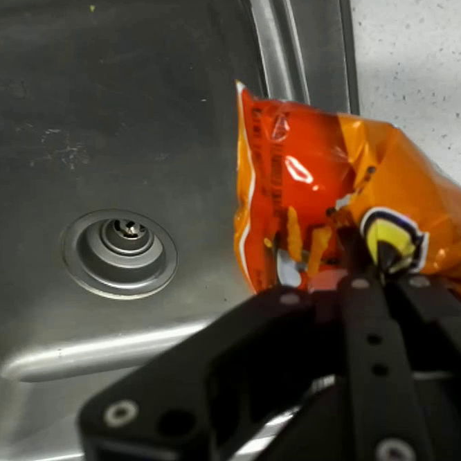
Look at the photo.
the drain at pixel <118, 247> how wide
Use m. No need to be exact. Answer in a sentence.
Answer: The width of the drain at pixel <118, 247> is 0.11 meters.
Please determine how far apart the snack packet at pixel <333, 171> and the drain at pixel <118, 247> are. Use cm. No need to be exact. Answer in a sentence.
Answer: The segment joining the snack packet at pixel <333, 171> and the drain at pixel <118, 247> has a length of 43 centimeters.
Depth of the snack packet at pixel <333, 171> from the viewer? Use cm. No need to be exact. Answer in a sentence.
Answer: The snack packet at pixel <333, 171> appears at a camera distance of 15 centimeters.
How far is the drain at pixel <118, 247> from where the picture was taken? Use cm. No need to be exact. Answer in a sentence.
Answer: Seen from the camera, the drain at pixel <118, 247> lies at a depth of 54 centimeters.
